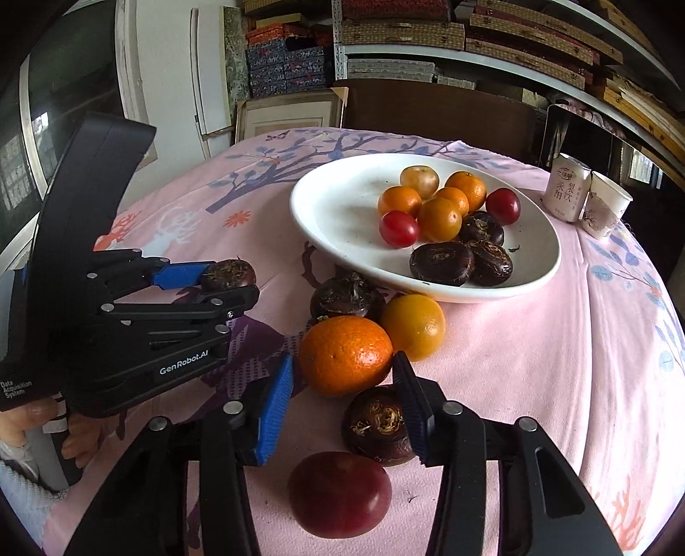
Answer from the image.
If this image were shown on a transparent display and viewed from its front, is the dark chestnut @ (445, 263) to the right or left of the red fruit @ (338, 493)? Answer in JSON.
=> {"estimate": "right"}
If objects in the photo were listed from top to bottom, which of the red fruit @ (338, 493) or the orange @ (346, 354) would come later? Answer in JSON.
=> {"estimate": "the red fruit"}
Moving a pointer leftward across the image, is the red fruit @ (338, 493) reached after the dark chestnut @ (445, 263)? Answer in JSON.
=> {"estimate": "yes"}
